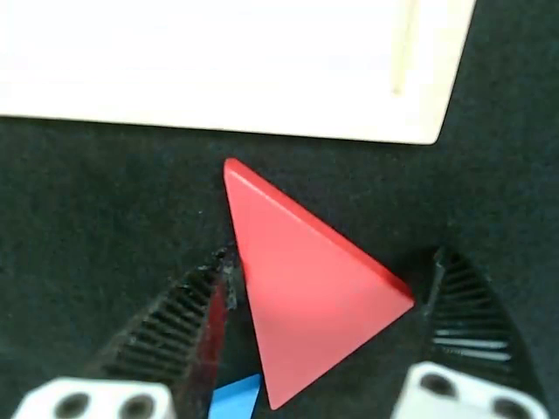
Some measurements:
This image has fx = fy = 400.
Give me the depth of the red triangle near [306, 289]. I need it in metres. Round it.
0.12 metres.
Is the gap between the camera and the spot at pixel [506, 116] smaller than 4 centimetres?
No.
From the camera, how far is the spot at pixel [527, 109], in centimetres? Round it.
10 centimetres.
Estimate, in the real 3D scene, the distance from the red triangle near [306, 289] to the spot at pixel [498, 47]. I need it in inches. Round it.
3 inches.
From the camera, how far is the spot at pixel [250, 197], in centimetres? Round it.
11 centimetres.
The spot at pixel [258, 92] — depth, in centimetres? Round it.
10 centimetres.
